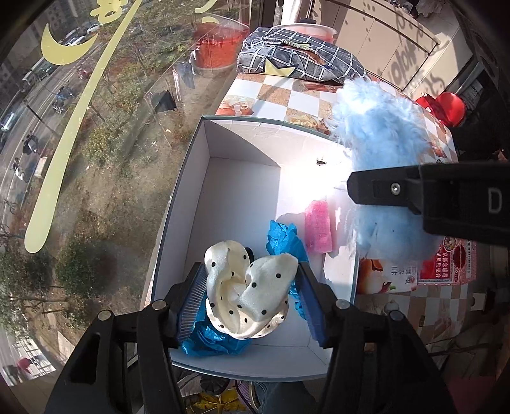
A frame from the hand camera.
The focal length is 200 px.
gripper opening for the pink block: 3.5 centimeters
